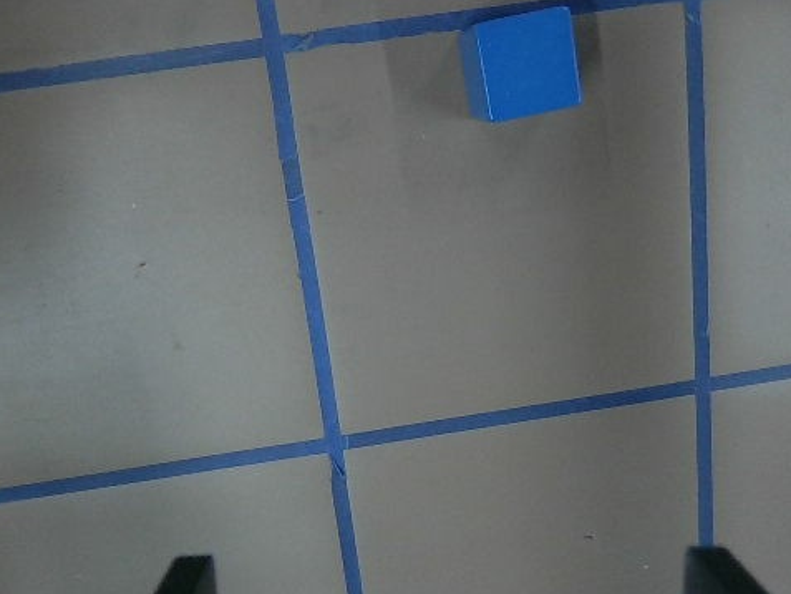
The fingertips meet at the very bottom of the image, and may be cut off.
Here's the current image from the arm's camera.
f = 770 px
Operator: Shift the hand to face the blue block at x=519, y=58: how much over and up or down, in centimetres? Use signs: + is right and up.
Robot: (+5.3, +15.2)
Operator: How much does the wrist need to advance for the fingertips to be even with the blue block at x=519, y=58, in centimetres?
Robot: 24.9
